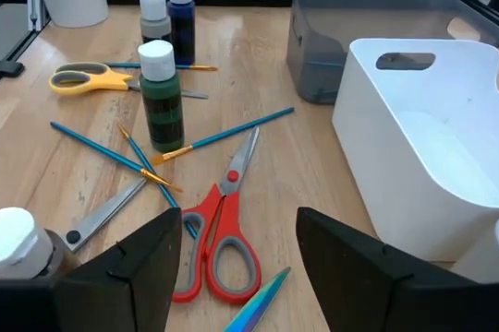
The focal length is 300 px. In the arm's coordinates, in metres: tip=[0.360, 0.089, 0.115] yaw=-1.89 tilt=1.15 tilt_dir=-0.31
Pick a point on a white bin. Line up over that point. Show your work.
White bin: pixel (418, 118)
Where the gripper would land: (226, 321)
Offset right in the picture: about 0.219 m
Offset up in the picture: about 0.206 m
Picture right, in the arm's axes = (cos(yaw), sin(yaw)) = (cos(-1.89), sin(-1.89)) = (-0.314, -0.949)
Picture up, in the arm's axes = (-sin(yaw), cos(yaw)) = (0.949, -0.314)
Move = offset right * picture right + offset up * picture up = 0.219 * (-0.314, -0.949) + 0.206 * (0.949, -0.314) = (0.127, -0.273) m
Goal = tip + move = (0.360, 0.089) + (0.127, -0.273) = (0.487, -0.184) m
Length of the move = sqrt(0.127^2 + (-0.273)^2) = 0.301 m
Lined up to begin with (within 0.02 m)? 0.301 >= 0.02, so no
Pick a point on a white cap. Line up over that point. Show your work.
White cap: pixel (7, 244)
Where the gripper would land: (226, 321)
Offset right in the picture: about -0.090 m
Offset up in the picture: about -0.005 m, ignoring height (the point only appears above the landing spot because of the viewpoint)
Picture right, in the arm's axes = (cos(yaw), sin(yaw)) = (cos(-1.89), sin(-1.89)) = (-0.314, -0.949)
Picture up, in the arm's axes = (-sin(yaw), cos(yaw)) = (0.949, -0.314)
Move = offset right * picture right + offset up * picture up = -0.090 * (-0.314, -0.949) + (-0.005) * (0.949, -0.314) = (0.024, 0.087) m
Goal = tip + move = (0.360, 0.089) + (0.024, 0.087) = (0.384, 0.176) m
Length of the move = sqrt(0.024^2 + 0.087^2) = 0.090 m
Lined up to begin with (within 0.02 m)? 0.090 >= 0.02, so no
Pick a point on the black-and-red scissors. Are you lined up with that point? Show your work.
Black-and-red scissors: pixel (221, 199)
Where the gripper would land: (226, 321)
Offset right in the picture: about -0.001 m
Offset up in the picture: about 0.092 m
Picture right, in the arm's axes = (cos(yaw), sin(yaw)) = (cos(-1.89), sin(-1.89)) = (-0.314, -0.949)
Picture up, in the arm's axes = (-sin(yaw), cos(yaw)) = (0.949, -0.314)
Move = offset right * picture right + offset up * picture up = -0.001 * (-0.314, -0.949) + 0.092 * (0.949, -0.314) = (0.088, -0.028) m
Goal = tip + move = (0.360, 0.089) + (0.088, -0.028) = (0.448, 0.061) m
Length of the move = sqrt(0.088^2 + (-0.028)^2) = 0.092 m
Lined up (within 0.02 m)? 0.092 >= 0.02, so no
